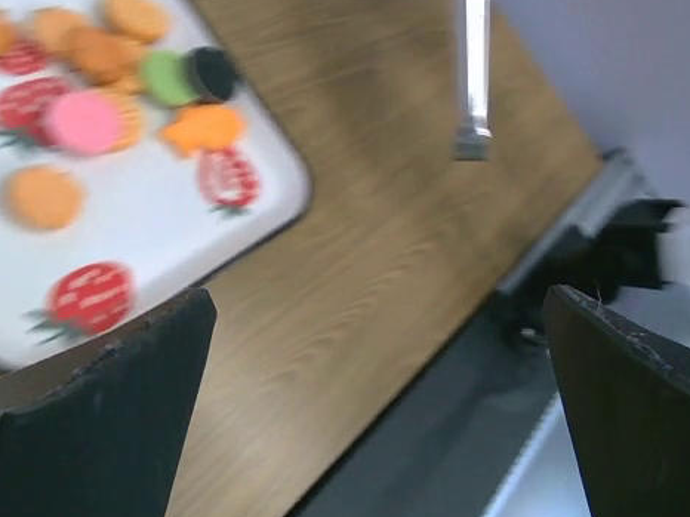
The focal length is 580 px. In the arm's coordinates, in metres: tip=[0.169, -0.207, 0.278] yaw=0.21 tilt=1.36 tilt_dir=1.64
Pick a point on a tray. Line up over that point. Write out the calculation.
Tray: pixel (19, 295)
Going straight down, the gripper lands at: (140, 417)
Offset right in the picture ≈ -0.080 m
Offset up in the picture ≈ 0.065 m
Picture right, in the arm's axes = (cos(yaw), sin(yaw)) = (cos(0.21), sin(0.21)) = (0.978, 0.208)
Picture up, in the arm's axes = (-sin(yaw), cos(yaw)) = (-0.208, 0.978)
Move = offset right · picture right + offset up · picture up = -0.080 · (0.978, 0.208) + 0.065 · (-0.208, 0.978) = (-0.092, 0.047) m
New position = tip + move = (0.169, -0.207) + (-0.092, 0.047) = (0.077, -0.160) m
Length of the move = √((-0.092)² + 0.047²) = 0.103 m
Lined up to begin with (within 0.02 m)? 0.103 ≥ 0.02, so no
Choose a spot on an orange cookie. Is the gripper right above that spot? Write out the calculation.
Orange cookie: pixel (43, 197)
Going straight down, the gripper lands at: (140, 417)
Offset right in the picture ≈ -0.081 m
Offset up in the picture ≈ 0.124 m
Picture right, in the arm's axes = (cos(yaw), sin(yaw)) = (cos(0.21), sin(0.21)) = (0.978, 0.208)
Picture up, in the arm's axes = (-sin(yaw), cos(yaw)) = (-0.208, 0.978)
Move = offset right · picture right + offset up · picture up = -0.081 · (0.978, 0.208) + 0.124 · (-0.208, 0.978) = (-0.105, 0.104) m
New position = tip + move = (0.169, -0.207) + (-0.105, 0.104) = (0.064, -0.103) m
Length of the move = √((-0.105)² + 0.104²) = 0.148 m
Lined up (within 0.02 m)? 0.148 ≥ 0.02, so no
